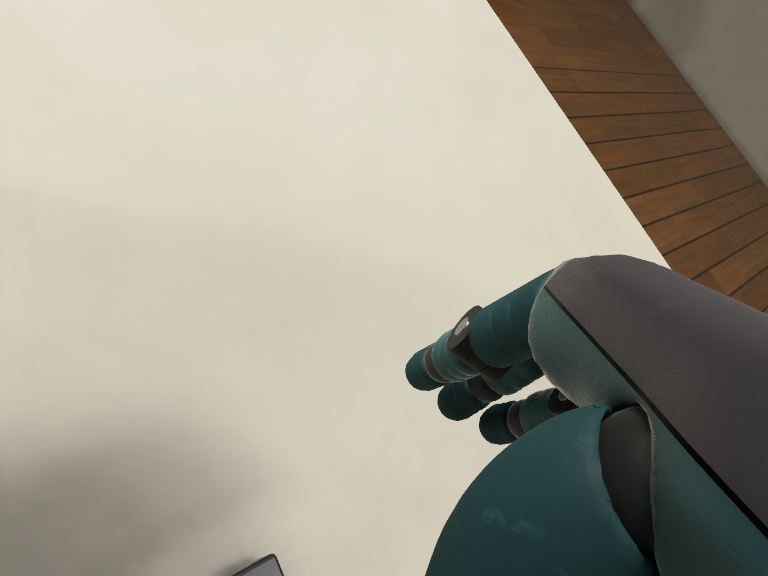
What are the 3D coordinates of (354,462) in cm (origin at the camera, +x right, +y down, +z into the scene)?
(-1.5, 9.0, 30.6)

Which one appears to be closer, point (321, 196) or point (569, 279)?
point (569, 279)

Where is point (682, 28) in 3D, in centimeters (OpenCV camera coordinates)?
(191.4, -166.4, 379.4)

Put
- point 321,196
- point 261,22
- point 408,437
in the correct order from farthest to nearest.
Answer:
point 261,22, point 321,196, point 408,437

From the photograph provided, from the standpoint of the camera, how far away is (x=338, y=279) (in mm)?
361

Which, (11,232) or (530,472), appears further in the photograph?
(11,232)

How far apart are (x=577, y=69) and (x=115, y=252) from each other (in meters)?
2.974

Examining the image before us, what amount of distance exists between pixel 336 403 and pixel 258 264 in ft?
0.293

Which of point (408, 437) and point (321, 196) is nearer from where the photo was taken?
point (408, 437)

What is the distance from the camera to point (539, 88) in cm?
66.2

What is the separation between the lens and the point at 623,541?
0.238ft

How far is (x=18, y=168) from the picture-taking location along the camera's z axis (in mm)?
284

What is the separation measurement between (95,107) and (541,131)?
435mm

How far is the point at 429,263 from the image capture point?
1.359 feet

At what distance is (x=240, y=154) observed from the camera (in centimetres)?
36.6

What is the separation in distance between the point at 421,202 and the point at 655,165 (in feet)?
8.966

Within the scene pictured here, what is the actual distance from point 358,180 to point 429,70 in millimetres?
190

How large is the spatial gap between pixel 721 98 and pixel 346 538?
13.998 ft

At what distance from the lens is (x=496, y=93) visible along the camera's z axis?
1.961 feet

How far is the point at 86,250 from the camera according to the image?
0.282 metres

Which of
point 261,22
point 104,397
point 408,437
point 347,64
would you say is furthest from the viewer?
point 347,64

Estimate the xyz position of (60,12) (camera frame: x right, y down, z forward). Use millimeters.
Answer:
(-188, -160, 343)

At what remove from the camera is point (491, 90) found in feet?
1.952
